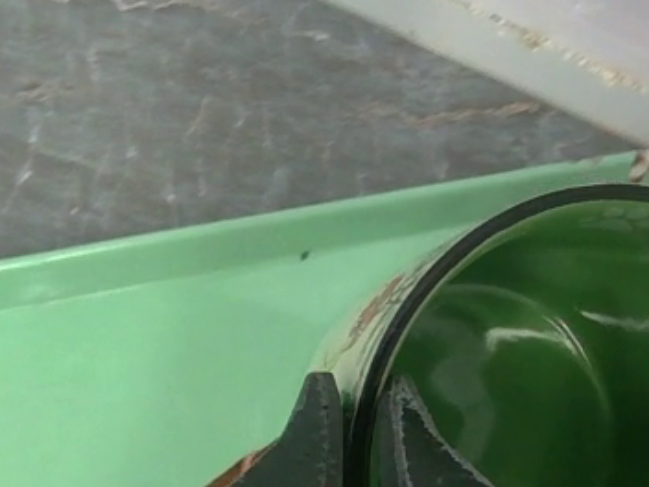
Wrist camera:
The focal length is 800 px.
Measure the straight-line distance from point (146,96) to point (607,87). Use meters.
0.16 meters
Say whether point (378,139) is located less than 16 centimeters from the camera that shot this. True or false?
False
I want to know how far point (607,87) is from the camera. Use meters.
0.29 meters
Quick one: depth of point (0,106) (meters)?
0.25 meters
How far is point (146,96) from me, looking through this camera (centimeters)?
26 centimeters
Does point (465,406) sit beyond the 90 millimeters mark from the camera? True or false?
True
